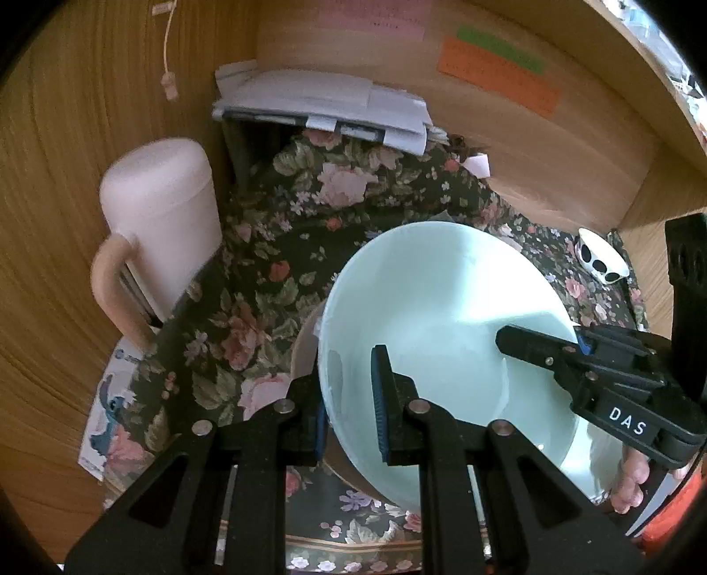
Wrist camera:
### Is the distance from the camera to the spot at (432,180) greater than the distance to the pale green bowl at (442,319)? Write 1 for yes and 0 for no.
1

### Is the distance from the camera to the pink lidded mug at (164,230) greater than the distance to the floral tablecloth at (274,248)? Write 1 for yes and 0 for no.
0

### Is the distance from the camera to the spot at (545,149) greater than the distance to the spot at (245,65)? Write 1 for yes and 0 for no.
1

### Is the distance from the camera to the spot at (399,207) greater than the distance to the spot at (324,130)? Write 1 for yes and 0 for no.
1

